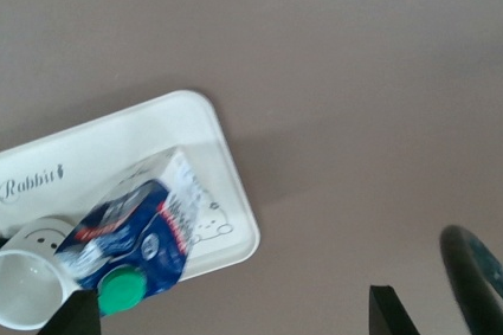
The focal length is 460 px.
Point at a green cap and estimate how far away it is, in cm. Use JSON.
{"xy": [123, 285], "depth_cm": 34.4}
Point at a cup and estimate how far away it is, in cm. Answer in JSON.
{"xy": [20, 284], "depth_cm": 51.9}
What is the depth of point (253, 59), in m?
0.503
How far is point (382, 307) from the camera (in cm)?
13.2
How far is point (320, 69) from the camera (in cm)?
50.8
